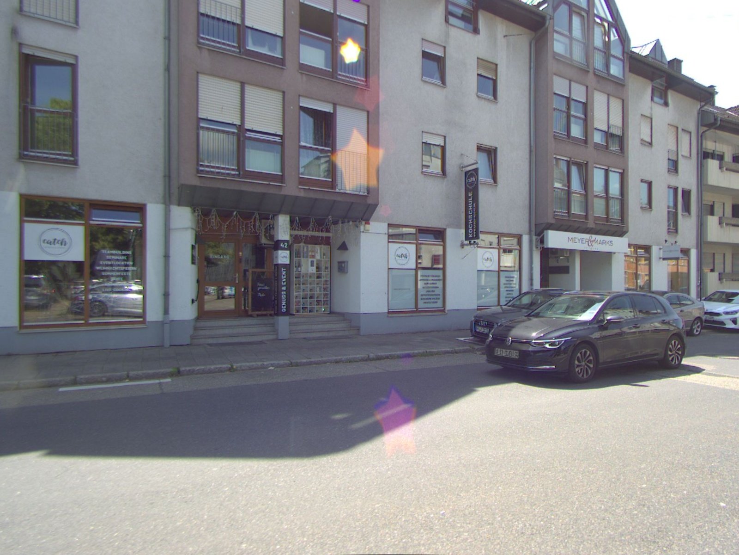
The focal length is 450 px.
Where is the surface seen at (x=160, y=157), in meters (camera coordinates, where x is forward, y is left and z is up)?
(10.56, 4.70, 2.61)

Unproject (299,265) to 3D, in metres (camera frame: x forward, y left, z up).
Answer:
(13.41, 2.03, 0.33)

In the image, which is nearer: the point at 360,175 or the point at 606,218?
the point at 360,175

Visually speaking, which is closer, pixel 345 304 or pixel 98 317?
pixel 98 317

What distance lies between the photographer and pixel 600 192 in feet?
58.0

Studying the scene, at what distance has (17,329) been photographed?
367 inches

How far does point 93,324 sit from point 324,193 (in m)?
5.89

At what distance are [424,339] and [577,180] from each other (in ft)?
34.1

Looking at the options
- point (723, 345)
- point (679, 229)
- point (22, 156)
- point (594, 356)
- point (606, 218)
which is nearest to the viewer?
point (594, 356)

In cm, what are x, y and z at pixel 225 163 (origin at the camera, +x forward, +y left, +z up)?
(1077, 332, 255)

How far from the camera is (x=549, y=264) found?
60.8 feet

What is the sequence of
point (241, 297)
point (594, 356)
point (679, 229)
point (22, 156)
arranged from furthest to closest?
point (679, 229)
point (241, 297)
point (22, 156)
point (594, 356)

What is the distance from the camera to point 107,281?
10290mm

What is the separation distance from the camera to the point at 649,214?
20312 mm

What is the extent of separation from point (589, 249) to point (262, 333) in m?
14.7

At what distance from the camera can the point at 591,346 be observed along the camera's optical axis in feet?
23.8

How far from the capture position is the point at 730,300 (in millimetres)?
15805

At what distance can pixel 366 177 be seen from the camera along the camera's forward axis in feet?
41.0

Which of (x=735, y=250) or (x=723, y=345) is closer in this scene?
(x=723, y=345)

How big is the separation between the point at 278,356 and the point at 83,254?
187 inches

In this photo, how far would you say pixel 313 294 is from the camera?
43.8ft

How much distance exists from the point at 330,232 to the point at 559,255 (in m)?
9.92

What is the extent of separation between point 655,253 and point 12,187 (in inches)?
917
